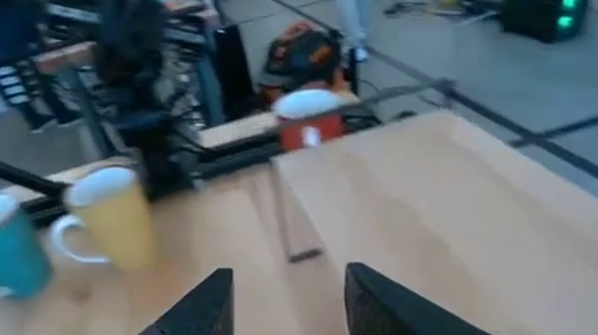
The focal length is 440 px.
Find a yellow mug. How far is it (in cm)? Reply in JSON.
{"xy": [105, 201], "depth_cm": 51.9}
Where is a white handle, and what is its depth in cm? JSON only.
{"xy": [69, 221], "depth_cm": 52.8}
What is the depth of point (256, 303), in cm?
49.3
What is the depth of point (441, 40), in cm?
314.6
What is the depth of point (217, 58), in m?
2.452
